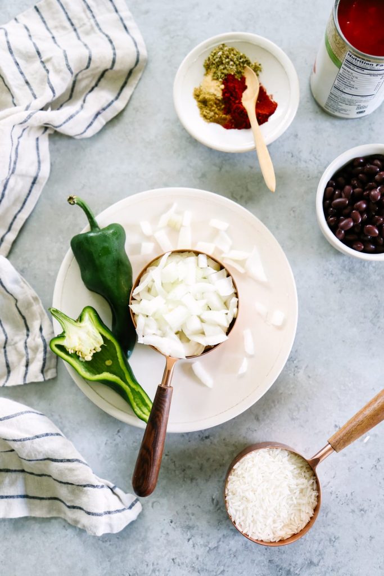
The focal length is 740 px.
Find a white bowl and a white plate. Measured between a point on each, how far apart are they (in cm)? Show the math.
White bowl: pixel (269, 77), depth ≈ 67.1 cm
White plate: pixel (231, 352), depth ≈ 64.9 cm
Difference across the image ≈ 24.9 cm
Depth difference = 67.1 - 64.9 = 2.2 cm
Total distance = √(difference across the image² + depth difference²) = √(24.9² + 2.2²) = 25.0 cm
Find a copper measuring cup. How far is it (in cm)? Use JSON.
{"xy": [161, 404], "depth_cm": 58.7}
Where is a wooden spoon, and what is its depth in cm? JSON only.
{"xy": [256, 128], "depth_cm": 64.7}
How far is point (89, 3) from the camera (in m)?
0.687
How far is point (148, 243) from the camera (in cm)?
65.3
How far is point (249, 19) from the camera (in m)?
0.700
